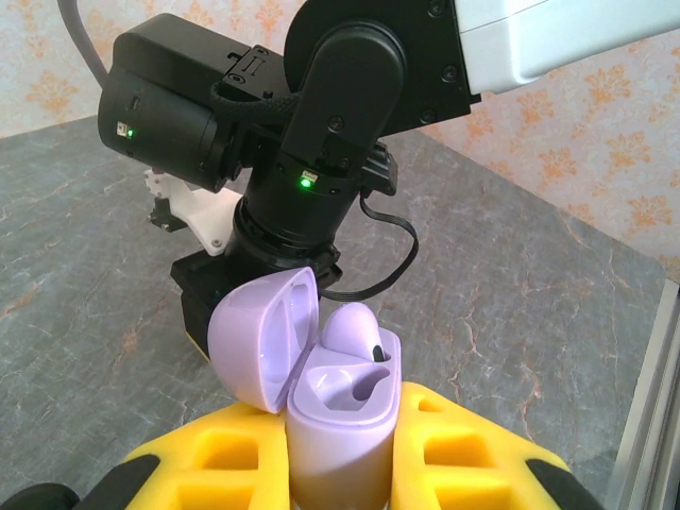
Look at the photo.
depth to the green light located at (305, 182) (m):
0.197
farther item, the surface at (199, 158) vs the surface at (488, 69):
surface at (199, 158)
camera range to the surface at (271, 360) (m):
0.078
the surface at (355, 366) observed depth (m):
0.083
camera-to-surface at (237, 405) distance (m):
0.078
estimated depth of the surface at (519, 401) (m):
0.372
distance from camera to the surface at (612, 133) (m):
0.580
